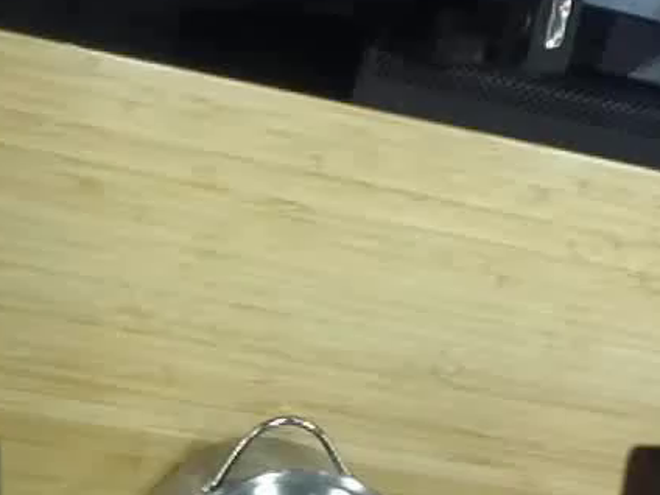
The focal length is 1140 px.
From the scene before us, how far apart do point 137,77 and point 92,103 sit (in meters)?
0.021

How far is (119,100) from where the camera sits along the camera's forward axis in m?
0.456

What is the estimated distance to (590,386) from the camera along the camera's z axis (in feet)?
1.832

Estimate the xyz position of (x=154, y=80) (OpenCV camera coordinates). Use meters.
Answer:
(-0.070, -0.067, 0.459)

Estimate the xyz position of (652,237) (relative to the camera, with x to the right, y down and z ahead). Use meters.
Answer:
(0.140, -0.003, 0.550)

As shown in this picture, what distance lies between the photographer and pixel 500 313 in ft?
1.752

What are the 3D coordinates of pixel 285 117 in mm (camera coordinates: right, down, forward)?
(-19, -53, 481)

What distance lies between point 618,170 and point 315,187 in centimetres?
13.7

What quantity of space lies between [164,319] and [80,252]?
0.047 metres

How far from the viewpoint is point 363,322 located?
51.4cm

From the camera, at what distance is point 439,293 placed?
522 millimetres

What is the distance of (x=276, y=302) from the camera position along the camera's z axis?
498mm

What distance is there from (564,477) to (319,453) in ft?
0.404

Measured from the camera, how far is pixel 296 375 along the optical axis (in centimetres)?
50.8

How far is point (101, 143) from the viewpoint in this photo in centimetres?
45.7

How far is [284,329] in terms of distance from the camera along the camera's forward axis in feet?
1.645
